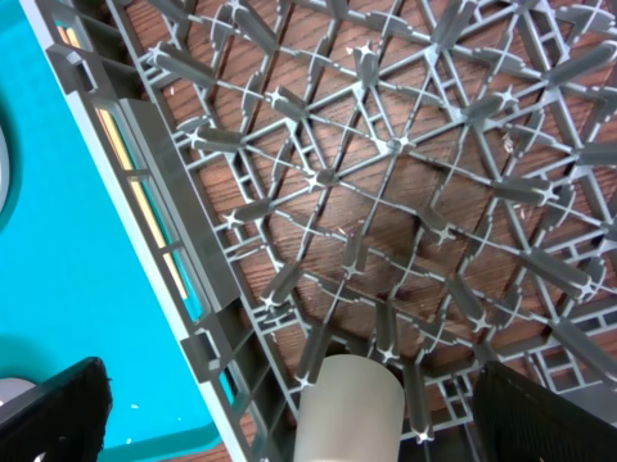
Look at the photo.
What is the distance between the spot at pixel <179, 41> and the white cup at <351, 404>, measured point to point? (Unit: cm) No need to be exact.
28 cm
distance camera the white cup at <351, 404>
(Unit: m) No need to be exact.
0.27 m
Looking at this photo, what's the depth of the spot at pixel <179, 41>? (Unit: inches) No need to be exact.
12 in
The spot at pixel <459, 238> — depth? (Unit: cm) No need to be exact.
30 cm
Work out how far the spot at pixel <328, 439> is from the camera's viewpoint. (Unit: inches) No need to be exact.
10 in
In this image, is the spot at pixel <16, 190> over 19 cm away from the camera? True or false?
true
